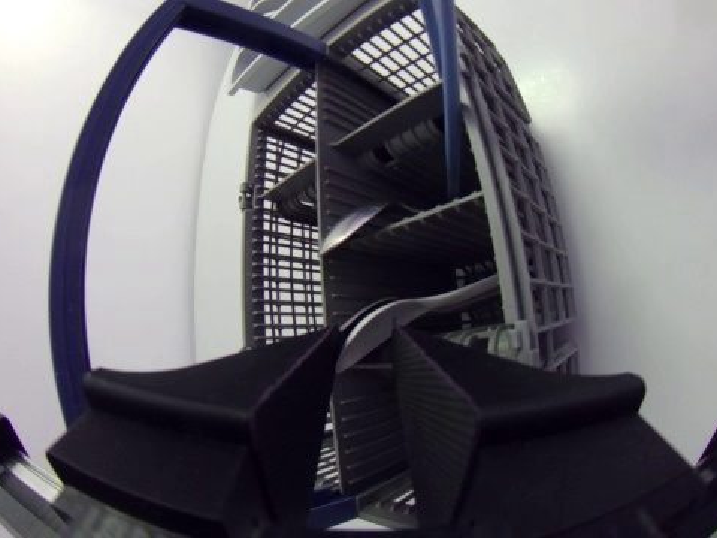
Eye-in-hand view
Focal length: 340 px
| deeper of pixel 336,275 and pixel 350,109 | Pixel 350,109 |
| pixel 144,132 distance from viewpoint | 23.3 inches |
| pixel 254,323 depth estimate | 7.3 inches |
| pixel 423,248 z-depth | 6.0 inches |
| which farther pixel 159,32 vs pixel 336,174 | Pixel 336,174 |
| line length pixel 254,323 to pixel 159,32 | 6.1 inches |
